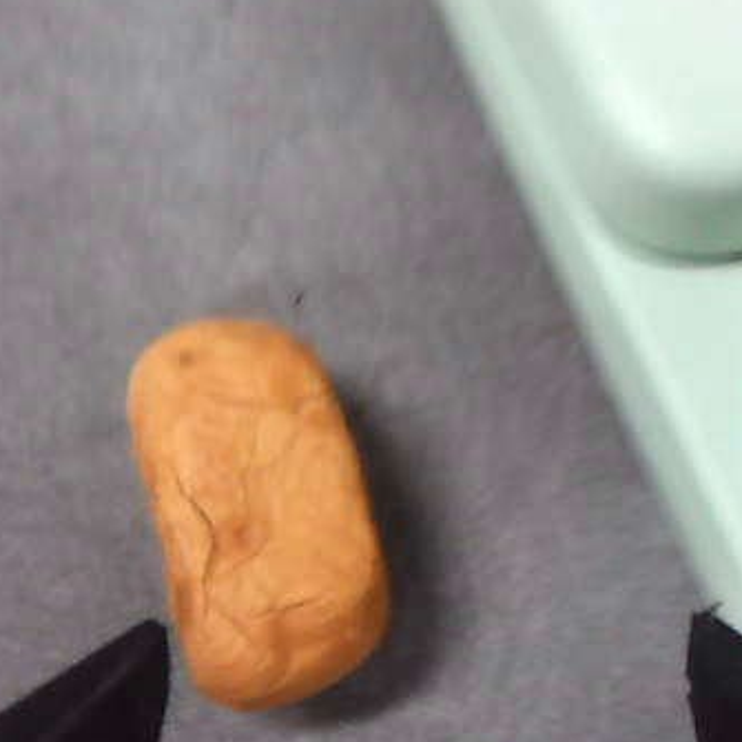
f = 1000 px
[request] Based on this wrist cam shot, is the potato left of where the TCP is now? Yes or no?
[reply] yes
[request] By how much should the gripper move forward to bring its tips level with the potato?
[reply] 3.7 inches
